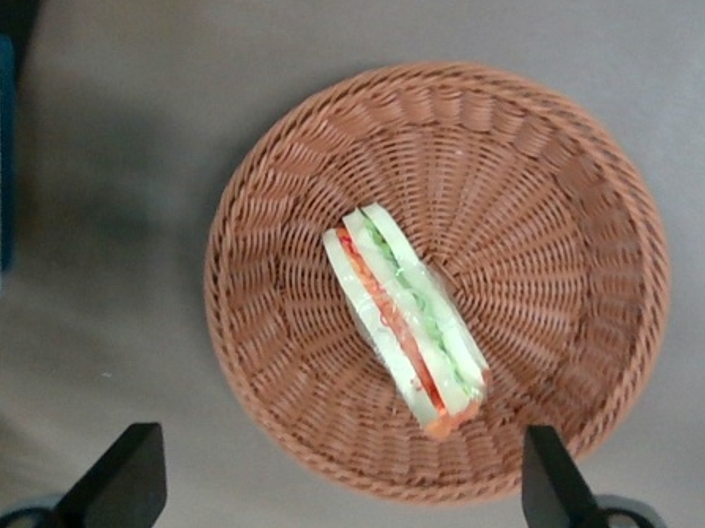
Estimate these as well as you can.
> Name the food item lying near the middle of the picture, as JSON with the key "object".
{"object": "sandwich"}
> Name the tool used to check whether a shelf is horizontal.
A spirit level
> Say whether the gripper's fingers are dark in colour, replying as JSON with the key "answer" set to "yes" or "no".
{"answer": "yes"}
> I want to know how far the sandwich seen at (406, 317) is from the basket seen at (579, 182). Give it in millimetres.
~144 mm
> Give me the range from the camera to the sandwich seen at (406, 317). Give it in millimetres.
~357 mm
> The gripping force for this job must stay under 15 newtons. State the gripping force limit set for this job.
The gripping force must stay under 15 newtons.
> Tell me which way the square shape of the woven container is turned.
The woven container is round, not square.
